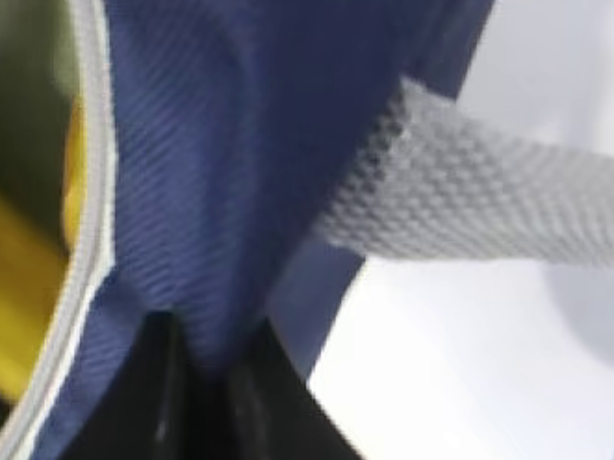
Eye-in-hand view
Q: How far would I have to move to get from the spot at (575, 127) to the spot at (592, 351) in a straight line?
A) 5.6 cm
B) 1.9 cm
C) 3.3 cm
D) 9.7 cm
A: A) 5.6 cm
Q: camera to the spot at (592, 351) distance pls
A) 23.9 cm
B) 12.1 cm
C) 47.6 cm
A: A) 23.9 cm
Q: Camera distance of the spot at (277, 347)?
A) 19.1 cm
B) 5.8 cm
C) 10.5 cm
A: C) 10.5 cm
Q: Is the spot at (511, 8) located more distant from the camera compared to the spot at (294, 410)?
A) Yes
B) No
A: A) Yes
